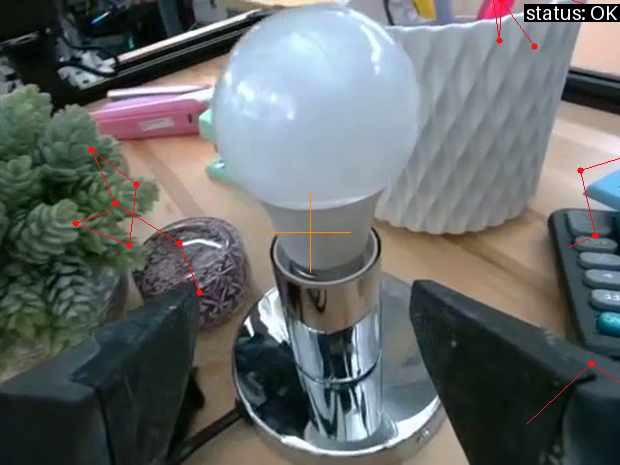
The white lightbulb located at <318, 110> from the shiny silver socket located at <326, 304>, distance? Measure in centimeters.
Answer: It's about 6.0 centimeters.
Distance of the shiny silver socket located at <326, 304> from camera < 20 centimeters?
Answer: Yes
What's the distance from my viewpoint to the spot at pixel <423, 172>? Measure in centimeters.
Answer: The spot at pixel <423, 172> sits about 22.4 centimeters away.
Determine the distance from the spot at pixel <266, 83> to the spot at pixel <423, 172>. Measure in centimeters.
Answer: Approximately 14.9 centimeters.
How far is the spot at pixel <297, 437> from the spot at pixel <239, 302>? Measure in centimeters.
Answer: Approximately 8.0 centimeters.
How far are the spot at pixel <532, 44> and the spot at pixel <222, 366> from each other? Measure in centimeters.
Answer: Around 19.7 centimeters.
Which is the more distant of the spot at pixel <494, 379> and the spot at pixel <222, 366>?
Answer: The spot at pixel <222, 366>, it's more distant.
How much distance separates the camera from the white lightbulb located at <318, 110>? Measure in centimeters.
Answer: Roughly 9.0 centimeters from the viewpoint.
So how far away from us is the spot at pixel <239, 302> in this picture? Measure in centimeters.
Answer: Depth: 21.7 centimeters.
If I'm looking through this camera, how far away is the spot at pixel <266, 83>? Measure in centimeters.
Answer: 9.1 centimeters.
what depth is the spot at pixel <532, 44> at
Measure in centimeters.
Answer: I'd estimate 18.3 centimeters.
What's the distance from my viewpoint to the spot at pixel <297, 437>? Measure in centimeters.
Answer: The depth is 15.4 centimeters.
